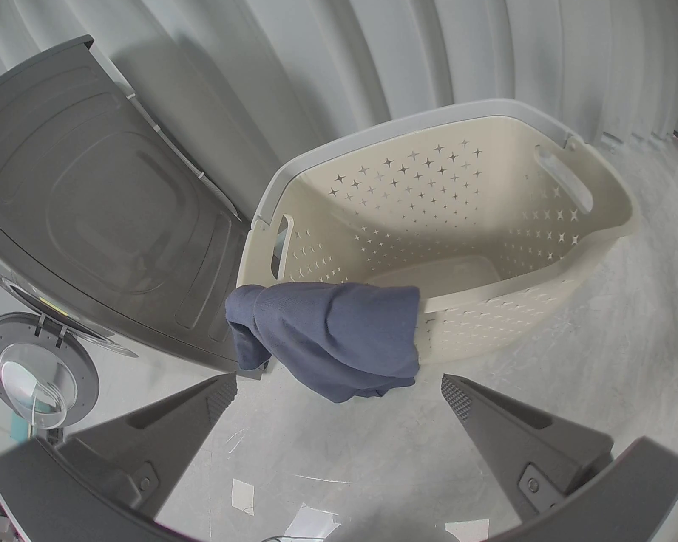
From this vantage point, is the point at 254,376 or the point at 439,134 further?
the point at 254,376

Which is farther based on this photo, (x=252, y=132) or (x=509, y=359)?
(x=252, y=132)

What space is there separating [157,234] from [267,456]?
1.785 ft

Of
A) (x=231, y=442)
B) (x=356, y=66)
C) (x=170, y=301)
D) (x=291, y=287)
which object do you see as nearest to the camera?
(x=291, y=287)

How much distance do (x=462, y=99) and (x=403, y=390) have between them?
73.2 centimetres

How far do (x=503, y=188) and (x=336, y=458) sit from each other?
59.7 centimetres

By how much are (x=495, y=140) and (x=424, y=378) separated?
435mm

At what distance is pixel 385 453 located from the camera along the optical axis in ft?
1.144

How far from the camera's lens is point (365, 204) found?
0.384 metres

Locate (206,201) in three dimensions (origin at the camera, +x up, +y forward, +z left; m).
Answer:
(0.168, 0.465, 0.317)

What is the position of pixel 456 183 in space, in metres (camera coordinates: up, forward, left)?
(0.146, 0.331, -0.199)

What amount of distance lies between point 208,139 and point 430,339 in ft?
2.272

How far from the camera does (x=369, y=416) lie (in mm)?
400

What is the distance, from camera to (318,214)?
0.377 metres

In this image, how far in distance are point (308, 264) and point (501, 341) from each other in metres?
0.344

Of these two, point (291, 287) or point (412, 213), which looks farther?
point (412, 213)

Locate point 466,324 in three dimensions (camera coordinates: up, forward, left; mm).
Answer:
(-60, 223, -142)

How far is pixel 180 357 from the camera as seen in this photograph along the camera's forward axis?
1.089 feet

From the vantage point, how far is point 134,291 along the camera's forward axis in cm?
27.6

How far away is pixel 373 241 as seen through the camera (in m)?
0.469

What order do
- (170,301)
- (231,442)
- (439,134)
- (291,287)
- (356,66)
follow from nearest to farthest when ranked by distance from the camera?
1. (291,287)
2. (439,134)
3. (170,301)
4. (356,66)
5. (231,442)

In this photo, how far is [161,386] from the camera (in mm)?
663

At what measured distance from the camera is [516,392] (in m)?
0.312
